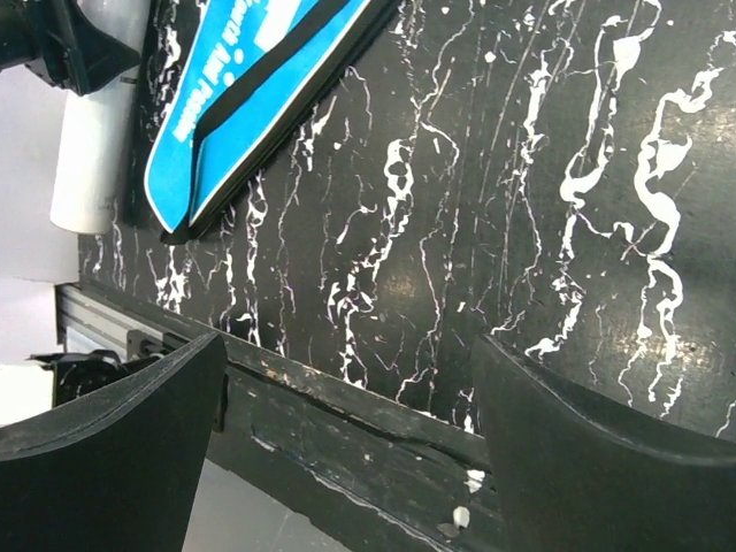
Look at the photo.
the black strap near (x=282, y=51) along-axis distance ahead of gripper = 33.0 centimeters
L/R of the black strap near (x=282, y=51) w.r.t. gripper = Left
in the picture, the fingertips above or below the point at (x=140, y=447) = Above
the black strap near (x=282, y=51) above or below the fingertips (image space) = Above
